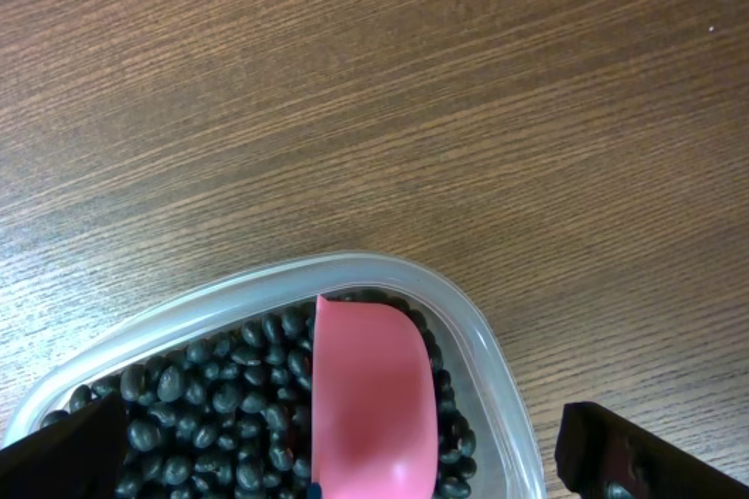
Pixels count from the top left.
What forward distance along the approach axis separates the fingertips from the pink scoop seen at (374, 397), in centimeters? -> 3.1
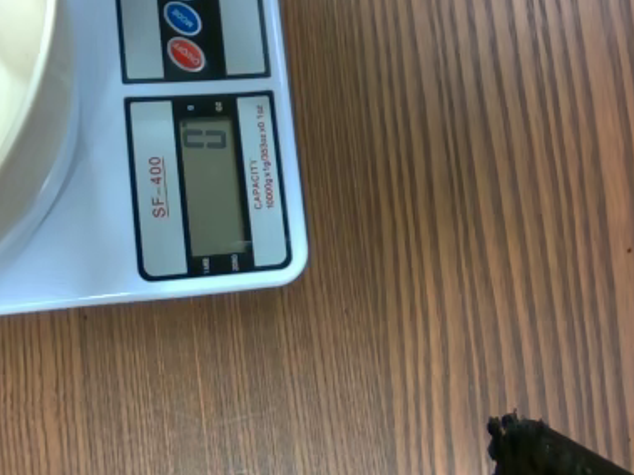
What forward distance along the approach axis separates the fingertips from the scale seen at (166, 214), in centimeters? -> 11.3
